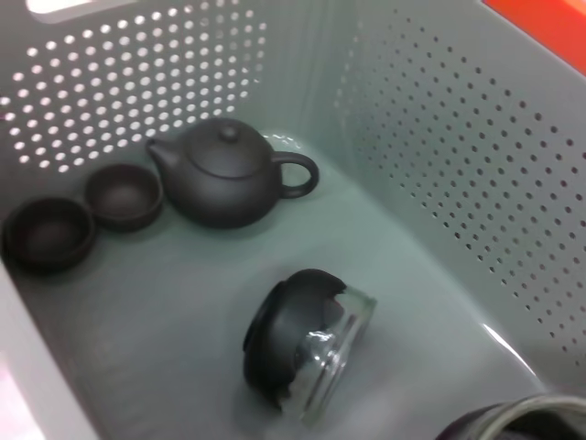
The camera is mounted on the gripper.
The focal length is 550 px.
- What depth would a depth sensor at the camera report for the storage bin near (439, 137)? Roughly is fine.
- 341 mm
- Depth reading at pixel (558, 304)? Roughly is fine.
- 328 mm
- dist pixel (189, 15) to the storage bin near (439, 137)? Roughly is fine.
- 165 mm
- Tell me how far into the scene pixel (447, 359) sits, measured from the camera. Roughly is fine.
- 352 mm
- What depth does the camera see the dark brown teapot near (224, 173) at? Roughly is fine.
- 342 mm
